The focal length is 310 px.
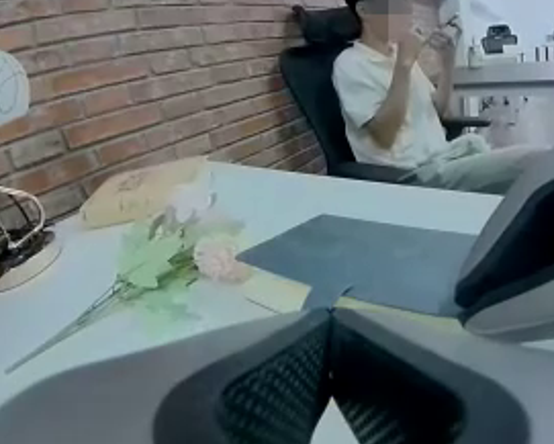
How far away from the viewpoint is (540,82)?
934 millimetres

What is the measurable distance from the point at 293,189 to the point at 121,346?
33.5cm

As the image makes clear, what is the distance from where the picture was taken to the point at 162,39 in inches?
27.14

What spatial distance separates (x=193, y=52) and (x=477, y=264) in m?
0.85

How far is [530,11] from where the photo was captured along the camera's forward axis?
10.527 feet

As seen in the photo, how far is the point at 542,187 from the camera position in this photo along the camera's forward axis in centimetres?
12.3

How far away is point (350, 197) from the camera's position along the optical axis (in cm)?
43.4

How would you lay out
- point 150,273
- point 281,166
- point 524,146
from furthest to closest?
1. point 281,166
2. point 524,146
3. point 150,273

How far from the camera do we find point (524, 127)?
246.2 centimetres

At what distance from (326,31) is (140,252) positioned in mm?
1020

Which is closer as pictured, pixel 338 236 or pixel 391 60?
pixel 338 236

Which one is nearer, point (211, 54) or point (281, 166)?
point (211, 54)

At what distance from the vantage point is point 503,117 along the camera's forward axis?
283.9 cm

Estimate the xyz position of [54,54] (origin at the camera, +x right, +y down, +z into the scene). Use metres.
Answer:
(-0.492, -0.327, 0.537)

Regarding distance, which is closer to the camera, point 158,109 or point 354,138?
point 158,109

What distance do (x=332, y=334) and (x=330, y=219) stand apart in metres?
0.29

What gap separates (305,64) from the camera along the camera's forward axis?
0.95 meters

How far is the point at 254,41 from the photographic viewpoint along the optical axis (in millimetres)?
883

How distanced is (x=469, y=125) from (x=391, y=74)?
37.7 cm

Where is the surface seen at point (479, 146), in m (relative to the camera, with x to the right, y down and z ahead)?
(0.603, -0.210, 0.775)

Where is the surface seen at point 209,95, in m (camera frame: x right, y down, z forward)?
(-0.200, -0.351, 0.823)

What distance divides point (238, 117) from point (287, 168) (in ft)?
0.90

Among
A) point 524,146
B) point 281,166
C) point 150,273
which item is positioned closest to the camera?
point 150,273
